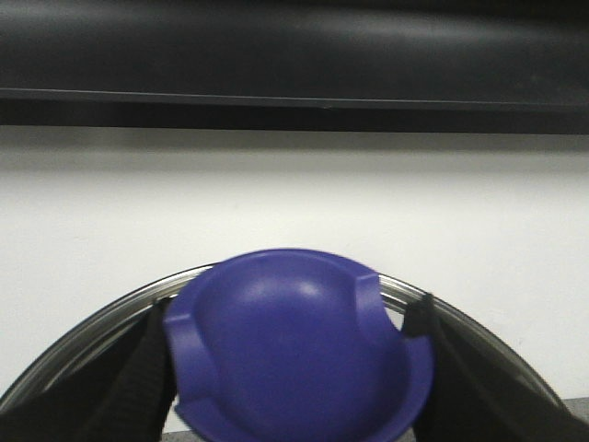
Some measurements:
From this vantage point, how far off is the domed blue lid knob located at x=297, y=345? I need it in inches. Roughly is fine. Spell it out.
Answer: Four inches.
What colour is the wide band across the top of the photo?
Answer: The band across the top is black.
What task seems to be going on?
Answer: Gripping a rounded knob-like object
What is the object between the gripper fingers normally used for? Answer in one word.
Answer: Lifting
